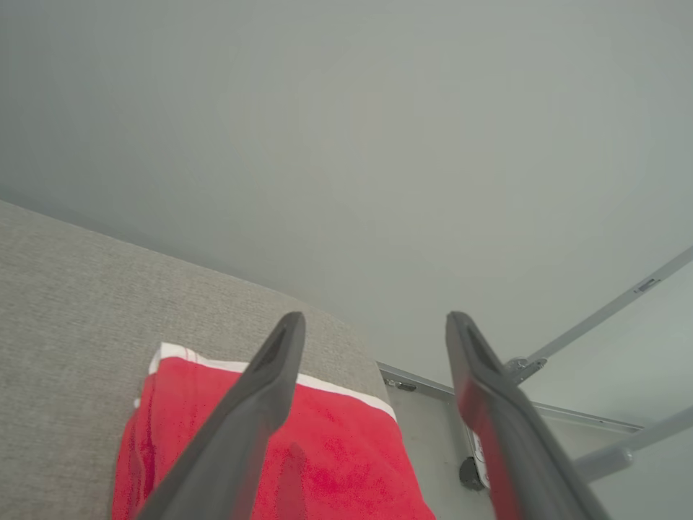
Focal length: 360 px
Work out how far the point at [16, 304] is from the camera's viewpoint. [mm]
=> I'd estimate 177 mm.
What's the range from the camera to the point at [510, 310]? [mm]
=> The depth is 605 mm.
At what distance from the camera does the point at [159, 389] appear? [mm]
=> Looks like 172 mm.
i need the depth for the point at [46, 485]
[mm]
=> Maybe 132 mm.
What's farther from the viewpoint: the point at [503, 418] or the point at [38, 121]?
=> The point at [38, 121].
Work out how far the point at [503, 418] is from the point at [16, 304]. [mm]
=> My estimate is 222 mm.
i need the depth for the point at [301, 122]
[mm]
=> Roughly 431 mm from the viewpoint.
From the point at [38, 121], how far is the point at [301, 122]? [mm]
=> Somewhere around 306 mm.
